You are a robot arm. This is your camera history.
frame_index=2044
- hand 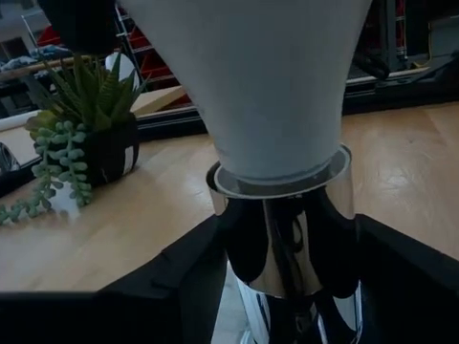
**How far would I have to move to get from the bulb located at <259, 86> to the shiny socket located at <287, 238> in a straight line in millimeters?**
38 millimetres

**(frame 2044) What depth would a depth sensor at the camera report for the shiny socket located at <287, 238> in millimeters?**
77 millimetres

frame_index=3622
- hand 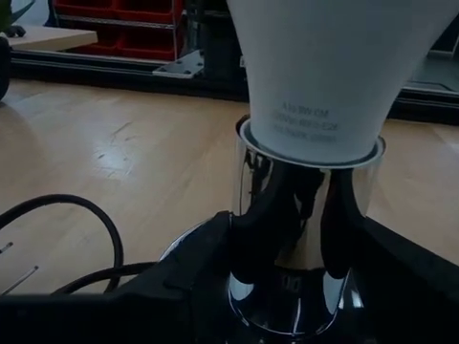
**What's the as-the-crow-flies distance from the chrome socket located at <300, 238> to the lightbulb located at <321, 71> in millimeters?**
44 millimetres

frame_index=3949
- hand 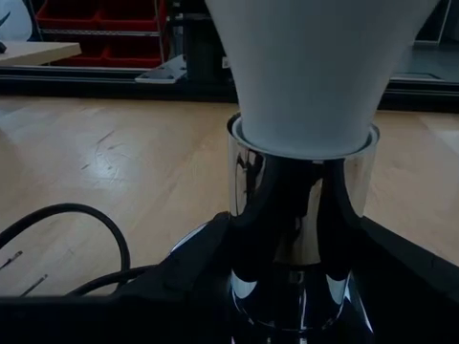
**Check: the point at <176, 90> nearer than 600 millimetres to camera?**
yes

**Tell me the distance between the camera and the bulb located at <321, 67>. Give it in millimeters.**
62 millimetres

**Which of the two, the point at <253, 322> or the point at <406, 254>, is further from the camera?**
the point at <253, 322>

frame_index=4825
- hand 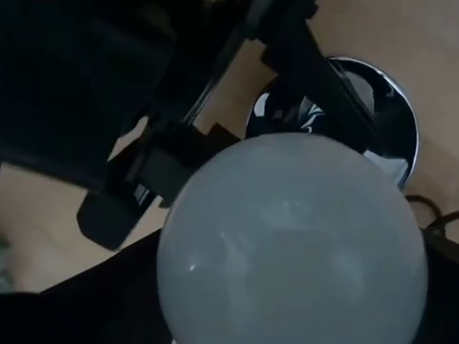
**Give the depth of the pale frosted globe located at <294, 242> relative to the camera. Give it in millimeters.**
63 millimetres

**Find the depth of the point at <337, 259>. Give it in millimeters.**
62 millimetres

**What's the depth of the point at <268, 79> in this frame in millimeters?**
183 millimetres

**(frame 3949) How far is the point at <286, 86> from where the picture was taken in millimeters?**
66 millimetres

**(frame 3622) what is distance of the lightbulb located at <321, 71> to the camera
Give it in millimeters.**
65 millimetres

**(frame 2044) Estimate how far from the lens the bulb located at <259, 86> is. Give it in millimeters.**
62 millimetres

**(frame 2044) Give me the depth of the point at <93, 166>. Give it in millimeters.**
311 millimetres

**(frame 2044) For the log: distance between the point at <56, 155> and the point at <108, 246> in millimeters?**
121 millimetres

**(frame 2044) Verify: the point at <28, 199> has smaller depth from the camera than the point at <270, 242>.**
no

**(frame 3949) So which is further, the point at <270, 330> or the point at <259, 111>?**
the point at <270, 330>

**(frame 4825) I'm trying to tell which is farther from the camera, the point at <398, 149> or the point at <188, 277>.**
the point at <398, 149>

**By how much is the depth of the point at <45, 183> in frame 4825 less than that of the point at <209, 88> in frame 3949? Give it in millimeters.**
131 millimetres

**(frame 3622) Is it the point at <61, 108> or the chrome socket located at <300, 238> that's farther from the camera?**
the point at <61, 108>

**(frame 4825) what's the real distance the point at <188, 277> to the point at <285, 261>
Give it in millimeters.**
21 millimetres

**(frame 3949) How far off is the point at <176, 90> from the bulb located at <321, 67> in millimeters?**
385 millimetres

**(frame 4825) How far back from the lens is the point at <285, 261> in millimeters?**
63 millimetres

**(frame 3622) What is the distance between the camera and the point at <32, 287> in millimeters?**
153 millimetres

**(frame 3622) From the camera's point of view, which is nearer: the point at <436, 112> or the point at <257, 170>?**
the point at <257, 170>

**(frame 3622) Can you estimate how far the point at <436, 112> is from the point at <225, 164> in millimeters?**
295 millimetres

